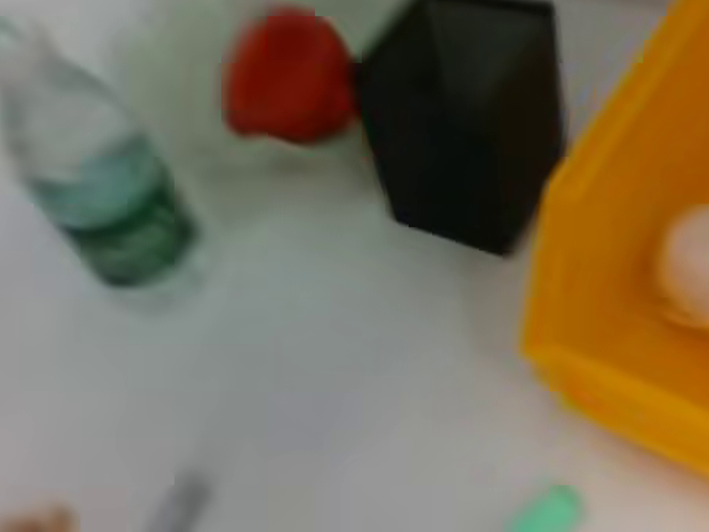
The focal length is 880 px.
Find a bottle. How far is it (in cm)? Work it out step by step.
Position in the image: (87, 161)
Opposite edges: (31, 189), (126, 113)
Apparent size = sqrt((126 - 31)^2 + (189 - 113)^2) = 122 px
True size ≈ 5.5 cm
Depth = focal length * true size / apparent size = 880 * 5.5 / 122 = 39.7 cm
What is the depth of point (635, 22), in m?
0.547
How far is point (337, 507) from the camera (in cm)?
37.9
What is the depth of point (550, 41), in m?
0.392
